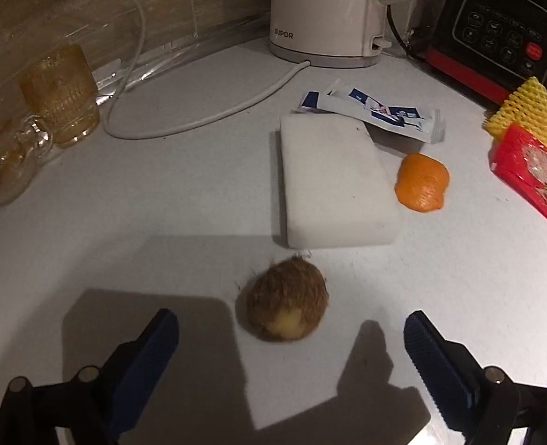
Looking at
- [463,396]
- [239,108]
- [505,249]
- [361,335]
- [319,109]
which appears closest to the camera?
[463,396]

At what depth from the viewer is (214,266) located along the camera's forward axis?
0.485ft

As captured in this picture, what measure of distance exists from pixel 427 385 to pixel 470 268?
93 mm

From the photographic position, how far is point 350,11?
0.238 m

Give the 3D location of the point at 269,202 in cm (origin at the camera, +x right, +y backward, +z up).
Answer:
(-0.3, -17.3, 1.2)

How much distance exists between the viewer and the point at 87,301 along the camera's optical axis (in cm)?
13.6

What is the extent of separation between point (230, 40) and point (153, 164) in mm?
261

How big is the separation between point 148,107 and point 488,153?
32.8cm

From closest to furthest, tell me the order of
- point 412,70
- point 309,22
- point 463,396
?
point 463,396
point 309,22
point 412,70

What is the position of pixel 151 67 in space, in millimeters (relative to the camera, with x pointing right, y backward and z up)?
(-152, -299, 192)

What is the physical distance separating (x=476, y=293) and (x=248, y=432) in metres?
0.138

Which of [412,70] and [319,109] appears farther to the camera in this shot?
[412,70]

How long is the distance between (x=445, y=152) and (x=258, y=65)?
0.222m

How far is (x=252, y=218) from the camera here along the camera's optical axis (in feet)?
0.544

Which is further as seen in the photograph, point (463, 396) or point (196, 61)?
point (196, 61)

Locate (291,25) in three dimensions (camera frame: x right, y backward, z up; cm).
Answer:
(1.6, -27.2, 22.2)

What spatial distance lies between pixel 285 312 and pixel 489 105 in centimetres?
34.9

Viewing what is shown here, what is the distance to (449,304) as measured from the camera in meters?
0.127

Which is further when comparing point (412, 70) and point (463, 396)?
point (412, 70)

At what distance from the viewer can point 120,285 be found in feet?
0.468

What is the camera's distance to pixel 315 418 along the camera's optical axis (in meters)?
0.101

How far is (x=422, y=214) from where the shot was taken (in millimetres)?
164

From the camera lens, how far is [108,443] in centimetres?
4.0
